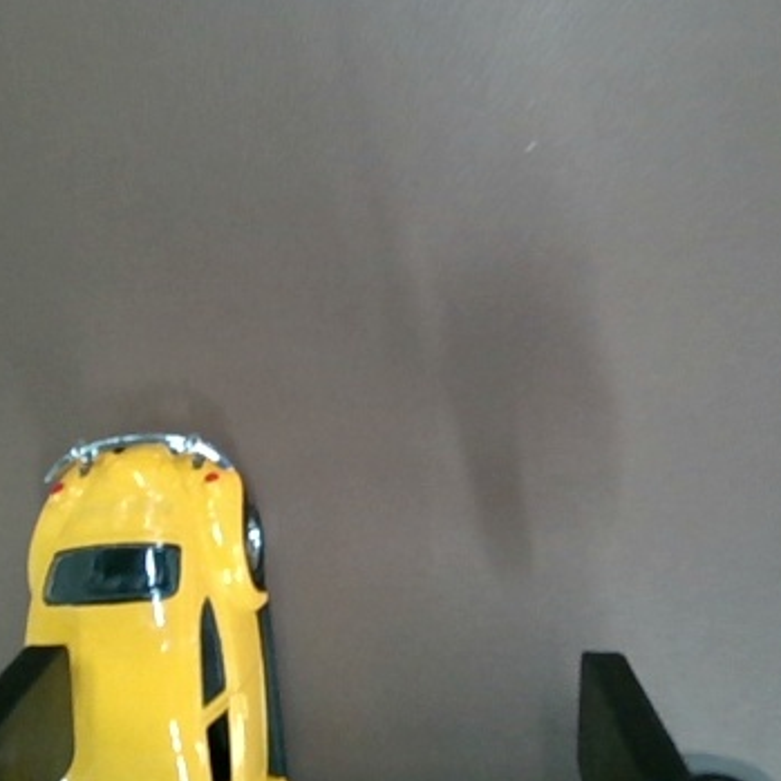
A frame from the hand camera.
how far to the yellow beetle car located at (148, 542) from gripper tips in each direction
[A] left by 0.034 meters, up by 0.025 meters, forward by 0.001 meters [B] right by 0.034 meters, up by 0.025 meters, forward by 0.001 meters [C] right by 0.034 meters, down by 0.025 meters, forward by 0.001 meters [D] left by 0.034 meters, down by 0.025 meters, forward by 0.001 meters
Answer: [A]
